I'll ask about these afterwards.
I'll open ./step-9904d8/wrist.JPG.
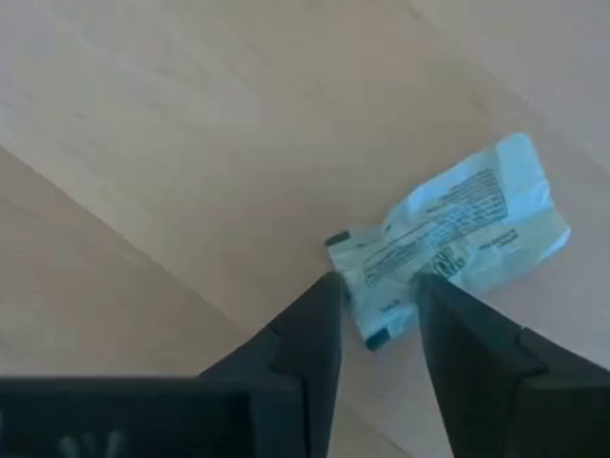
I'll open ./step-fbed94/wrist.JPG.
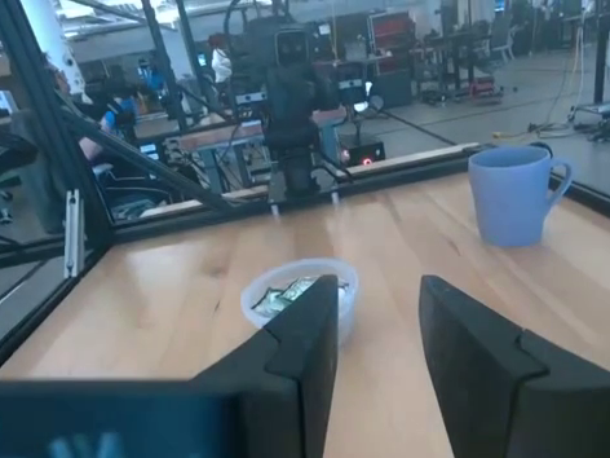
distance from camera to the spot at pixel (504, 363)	6 cm
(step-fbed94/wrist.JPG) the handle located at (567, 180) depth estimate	46 cm
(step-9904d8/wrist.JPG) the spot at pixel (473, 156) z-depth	10 cm
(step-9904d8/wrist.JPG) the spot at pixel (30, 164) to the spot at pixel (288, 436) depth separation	6 cm
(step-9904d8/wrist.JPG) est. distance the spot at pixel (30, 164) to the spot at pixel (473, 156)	11 cm
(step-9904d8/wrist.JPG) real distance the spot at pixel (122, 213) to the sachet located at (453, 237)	8 cm
